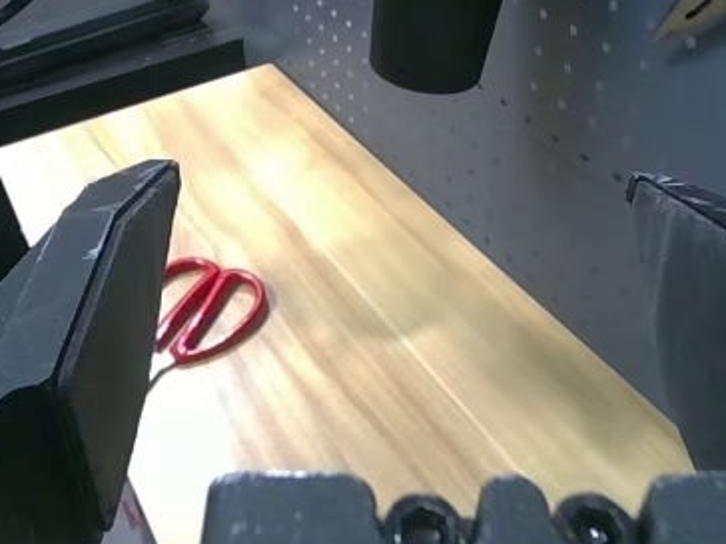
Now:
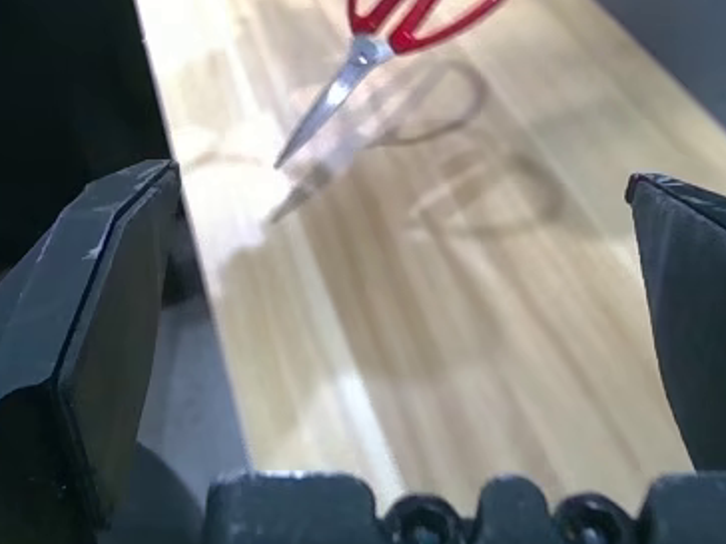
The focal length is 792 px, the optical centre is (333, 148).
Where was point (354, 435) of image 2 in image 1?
hidden
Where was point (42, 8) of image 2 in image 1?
out of view
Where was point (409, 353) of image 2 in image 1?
[266, 443]
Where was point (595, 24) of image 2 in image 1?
[378, 177]
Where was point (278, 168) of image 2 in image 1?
hidden
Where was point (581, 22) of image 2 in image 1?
[368, 176]
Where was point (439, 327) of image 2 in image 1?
[286, 420]
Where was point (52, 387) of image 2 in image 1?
on the gripper
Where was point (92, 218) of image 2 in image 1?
on the gripper
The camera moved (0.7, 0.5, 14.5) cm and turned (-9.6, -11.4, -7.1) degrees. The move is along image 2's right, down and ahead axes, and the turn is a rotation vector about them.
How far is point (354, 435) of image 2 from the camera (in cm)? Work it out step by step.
In image 1: hidden, so can't triangulate
Depth ≈ 31.3 cm
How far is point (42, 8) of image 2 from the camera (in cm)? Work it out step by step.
In image 1: out of view, so can't triangulate
Depth ≈ 73.1 cm
